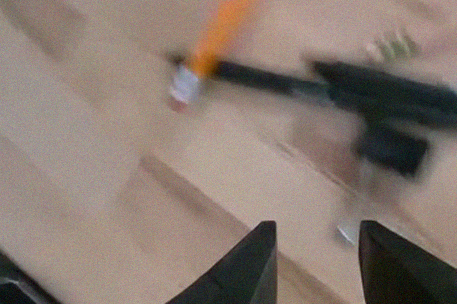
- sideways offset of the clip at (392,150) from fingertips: 37 millimeters right
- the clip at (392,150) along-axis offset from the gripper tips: 77 millimeters
